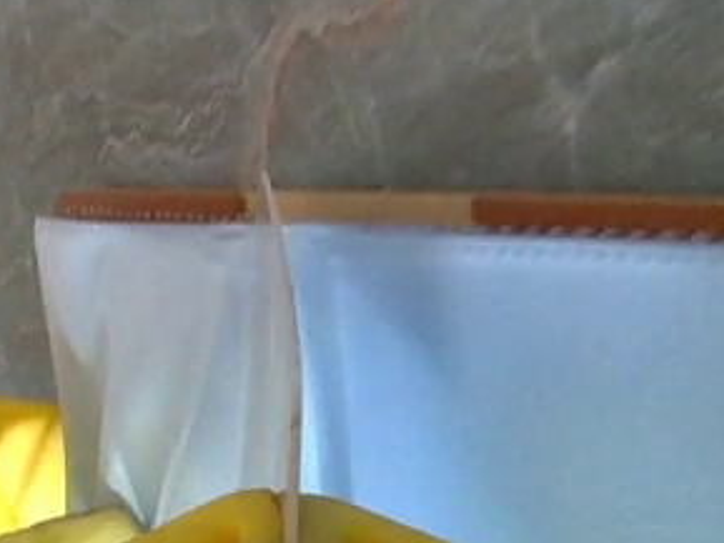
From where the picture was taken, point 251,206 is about 138 mm away.
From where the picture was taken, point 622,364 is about 88 mm away.
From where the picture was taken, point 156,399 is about 148 mm away.
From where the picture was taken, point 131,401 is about 154 mm away.
